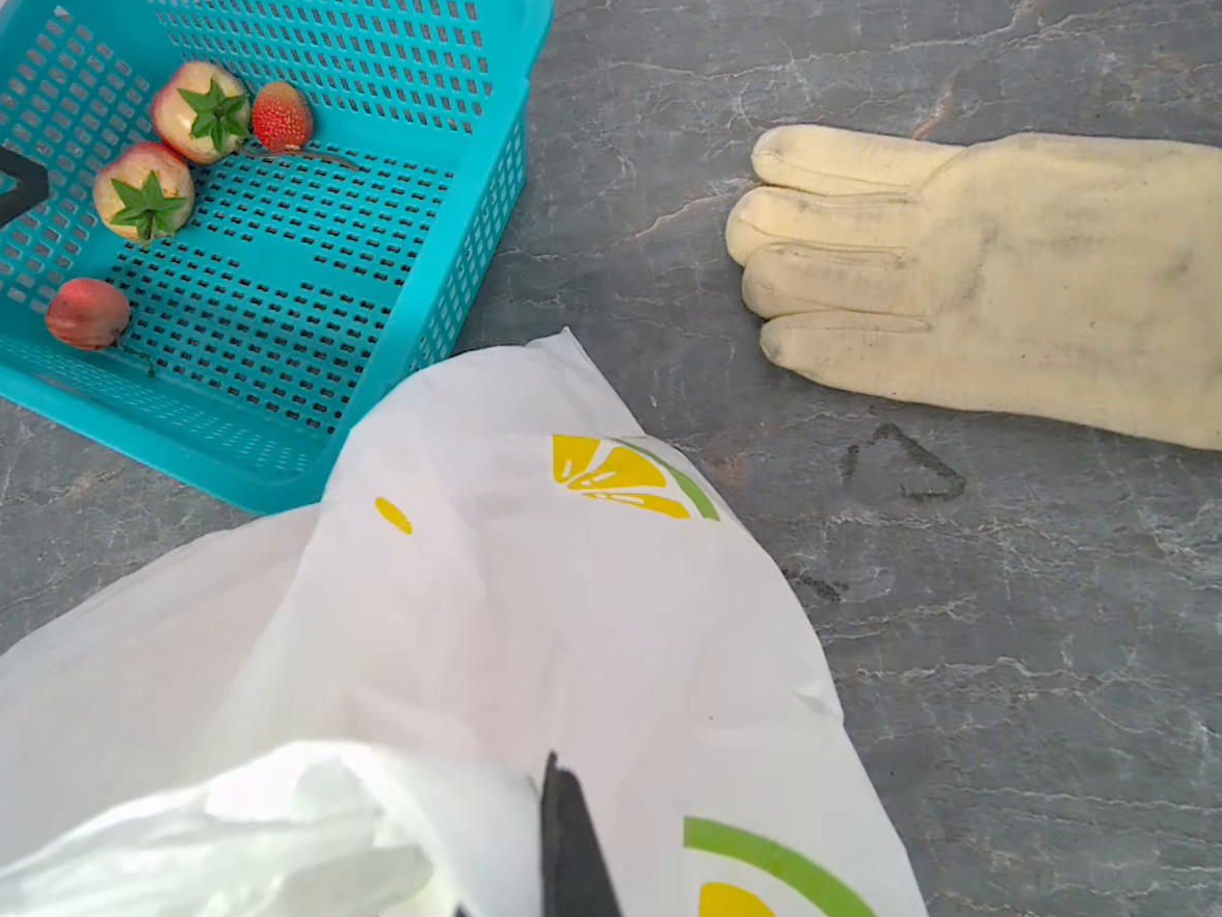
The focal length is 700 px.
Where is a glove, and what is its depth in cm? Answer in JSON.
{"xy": [1114, 284], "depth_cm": 30.8}
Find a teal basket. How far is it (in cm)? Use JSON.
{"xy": [310, 288], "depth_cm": 43.0}
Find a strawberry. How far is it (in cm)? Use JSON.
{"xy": [283, 119], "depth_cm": 44.1}
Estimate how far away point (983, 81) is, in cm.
36.3
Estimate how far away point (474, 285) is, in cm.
38.0
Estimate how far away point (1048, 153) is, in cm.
32.9
